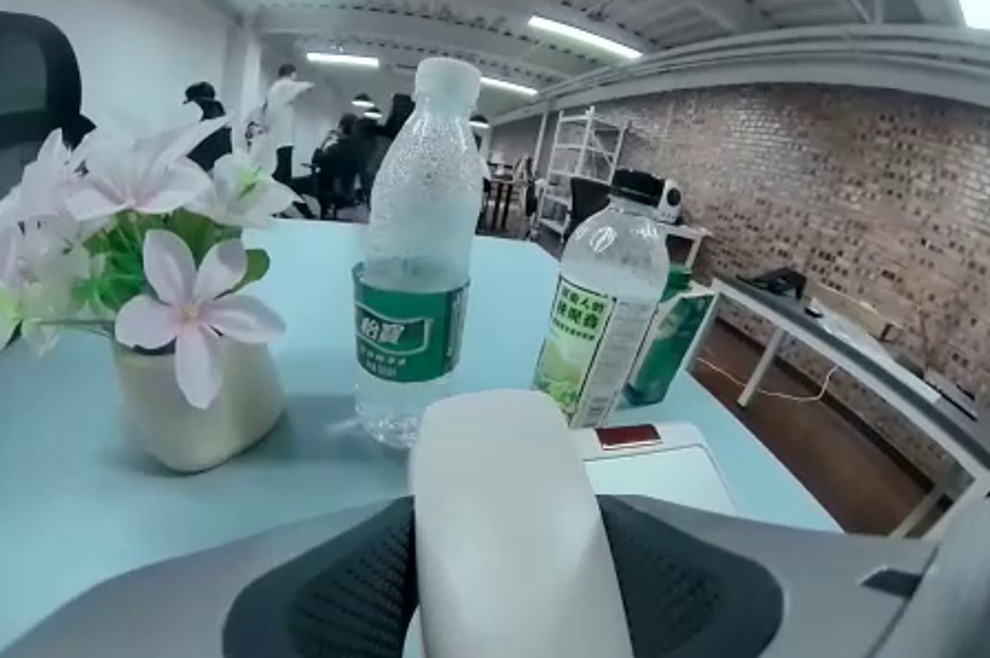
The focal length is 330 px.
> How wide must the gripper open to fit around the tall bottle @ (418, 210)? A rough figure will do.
roughly 58 mm
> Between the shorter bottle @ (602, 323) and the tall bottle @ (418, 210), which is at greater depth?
the shorter bottle
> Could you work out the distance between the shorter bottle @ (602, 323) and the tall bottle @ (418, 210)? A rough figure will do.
roughly 116 mm
